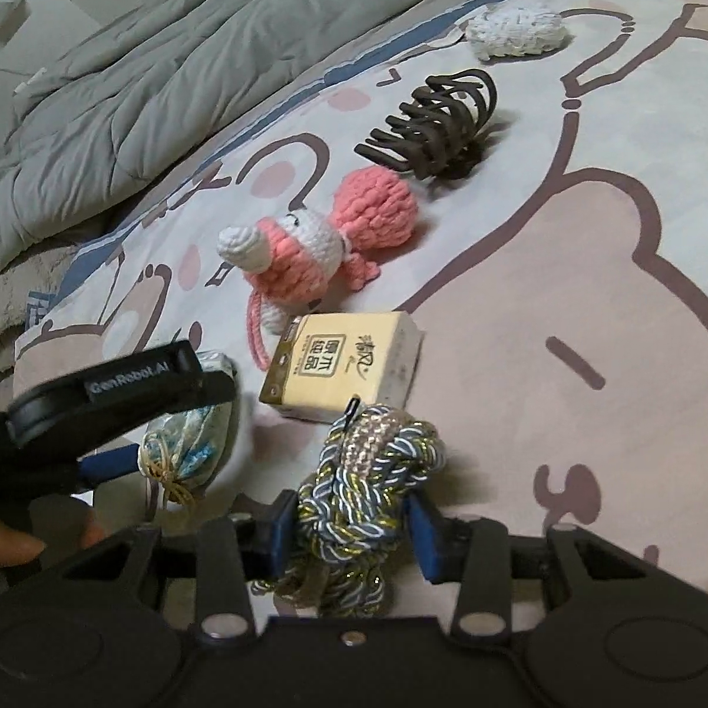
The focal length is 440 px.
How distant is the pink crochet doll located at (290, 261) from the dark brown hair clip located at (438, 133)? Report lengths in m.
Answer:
0.122 m
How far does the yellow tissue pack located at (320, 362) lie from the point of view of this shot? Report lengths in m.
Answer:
0.214 m
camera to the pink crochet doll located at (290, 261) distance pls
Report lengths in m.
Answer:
0.215 m
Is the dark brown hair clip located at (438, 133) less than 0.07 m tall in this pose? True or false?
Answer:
true
